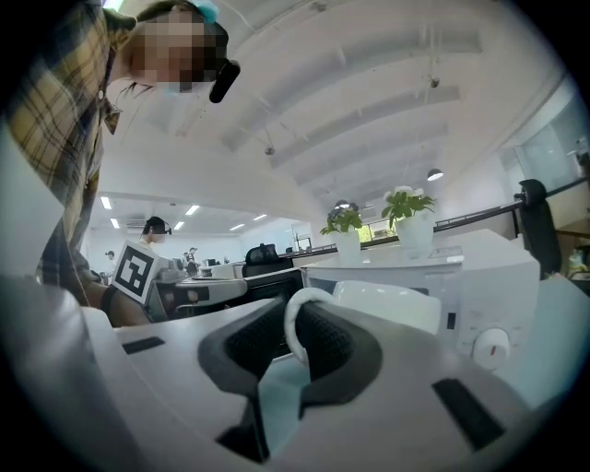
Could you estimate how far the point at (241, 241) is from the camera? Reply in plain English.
In this image, the depth of the point at (241, 241) is roughly 5.45 metres.
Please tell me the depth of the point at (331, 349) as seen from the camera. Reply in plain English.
The distance from the camera to the point at (331, 349) is 0.07 metres.
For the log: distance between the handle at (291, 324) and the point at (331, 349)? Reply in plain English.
The point at (331, 349) lies at a distance from the handle at (291, 324) of about 0.04 metres.
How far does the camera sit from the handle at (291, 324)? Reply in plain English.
Relative to the camera, the handle at (291, 324) sits at a depth of 0.10 metres.
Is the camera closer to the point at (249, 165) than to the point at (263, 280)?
no
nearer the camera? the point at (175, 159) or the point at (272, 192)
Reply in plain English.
Comparing the point at (175, 159) with the point at (272, 192), the nearer to the camera is the point at (175, 159).
